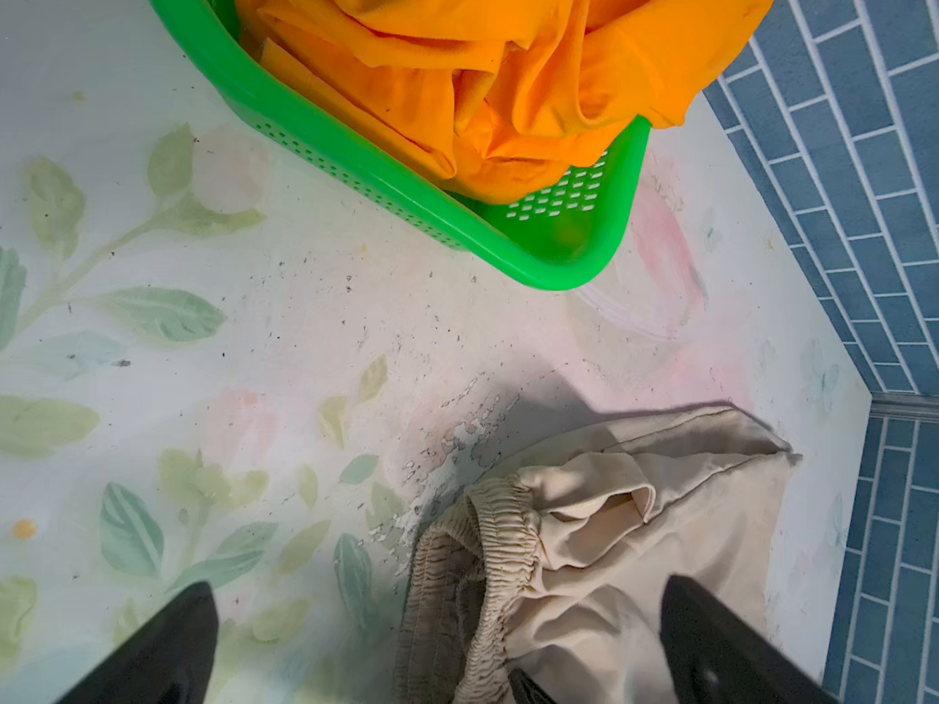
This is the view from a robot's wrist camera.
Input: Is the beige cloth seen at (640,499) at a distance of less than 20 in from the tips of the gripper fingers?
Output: Yes
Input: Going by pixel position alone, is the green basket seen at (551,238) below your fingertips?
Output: No
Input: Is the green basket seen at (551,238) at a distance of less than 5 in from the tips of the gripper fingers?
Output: No
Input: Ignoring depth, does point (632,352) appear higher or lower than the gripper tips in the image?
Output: Higher
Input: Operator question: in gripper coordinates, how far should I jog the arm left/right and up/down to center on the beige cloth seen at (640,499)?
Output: 6.2 in right, then 6.8 in down
